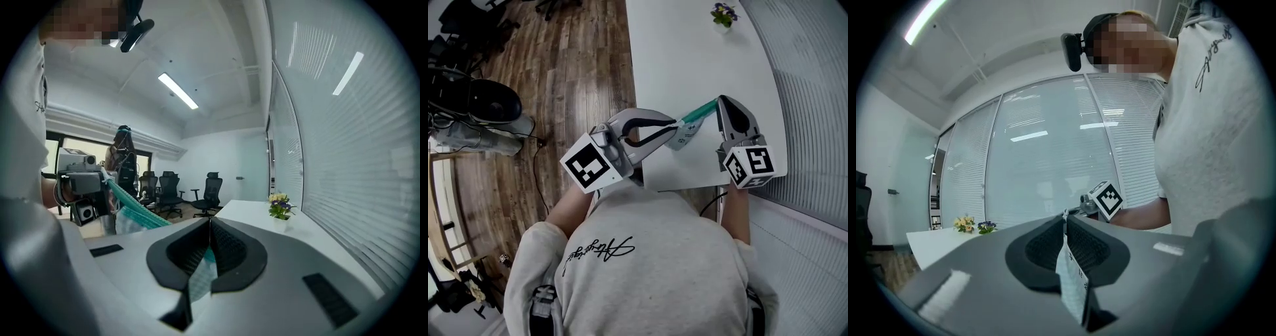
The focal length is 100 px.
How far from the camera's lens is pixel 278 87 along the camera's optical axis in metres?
0.879

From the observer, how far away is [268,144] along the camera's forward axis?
2.477 metres

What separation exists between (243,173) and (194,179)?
165.3 centimetres

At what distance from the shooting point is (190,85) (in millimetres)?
2181

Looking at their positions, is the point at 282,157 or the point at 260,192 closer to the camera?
the point at 282,157

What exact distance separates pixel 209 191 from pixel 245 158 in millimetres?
1379

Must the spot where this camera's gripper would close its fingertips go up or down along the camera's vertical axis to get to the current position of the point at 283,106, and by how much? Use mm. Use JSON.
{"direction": "up", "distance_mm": 763}

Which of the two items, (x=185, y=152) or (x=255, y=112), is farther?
(x=185, y=152)

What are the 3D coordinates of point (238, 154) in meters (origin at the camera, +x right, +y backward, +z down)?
(0.805, -2.829, -0.421)

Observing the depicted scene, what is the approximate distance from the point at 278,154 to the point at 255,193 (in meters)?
1.528

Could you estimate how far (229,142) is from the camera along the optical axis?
117.09 inches

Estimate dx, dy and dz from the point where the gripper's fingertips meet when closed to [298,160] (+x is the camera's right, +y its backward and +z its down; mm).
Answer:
(729, -559, -118)

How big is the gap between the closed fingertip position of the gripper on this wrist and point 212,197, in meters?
2.306

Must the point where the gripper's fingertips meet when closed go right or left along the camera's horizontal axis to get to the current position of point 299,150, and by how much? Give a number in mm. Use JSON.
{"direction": "right", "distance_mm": 715}

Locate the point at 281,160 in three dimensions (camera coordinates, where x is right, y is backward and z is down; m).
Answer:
(0.954, -1.171, -0.114)

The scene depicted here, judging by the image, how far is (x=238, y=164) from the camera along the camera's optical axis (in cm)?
281.3

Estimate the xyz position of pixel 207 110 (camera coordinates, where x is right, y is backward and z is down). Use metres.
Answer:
(-0.142, -3.182, -2.048)

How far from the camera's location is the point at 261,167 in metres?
2.531

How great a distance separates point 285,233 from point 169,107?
12.912 ft

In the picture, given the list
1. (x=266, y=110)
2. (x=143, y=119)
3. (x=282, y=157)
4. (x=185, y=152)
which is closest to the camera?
(x=282, y=157)

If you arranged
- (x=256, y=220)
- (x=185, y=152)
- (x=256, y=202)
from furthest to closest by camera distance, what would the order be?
(x=185, y=152), (x=256, y=202), (x=256, y=220)

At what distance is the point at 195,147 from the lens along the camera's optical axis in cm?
349.7

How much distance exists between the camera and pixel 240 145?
2.836 metres

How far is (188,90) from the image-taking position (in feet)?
7.628

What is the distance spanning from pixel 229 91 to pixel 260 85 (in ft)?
2.847

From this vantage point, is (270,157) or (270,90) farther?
(270,157)

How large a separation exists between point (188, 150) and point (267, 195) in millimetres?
3039
